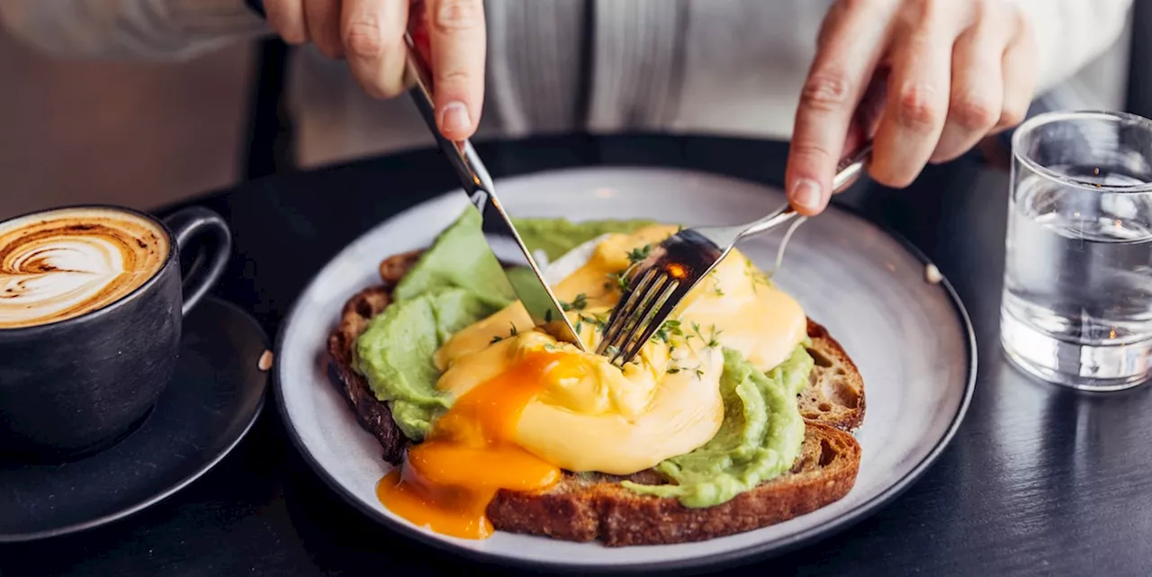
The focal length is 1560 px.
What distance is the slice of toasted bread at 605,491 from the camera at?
53.9 centimetres
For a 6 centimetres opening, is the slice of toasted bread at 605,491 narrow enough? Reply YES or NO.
NO
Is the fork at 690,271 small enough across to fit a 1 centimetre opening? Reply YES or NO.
NO
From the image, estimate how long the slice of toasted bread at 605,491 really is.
17.4 centimetres
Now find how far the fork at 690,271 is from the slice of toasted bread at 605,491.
11.1 centimetres
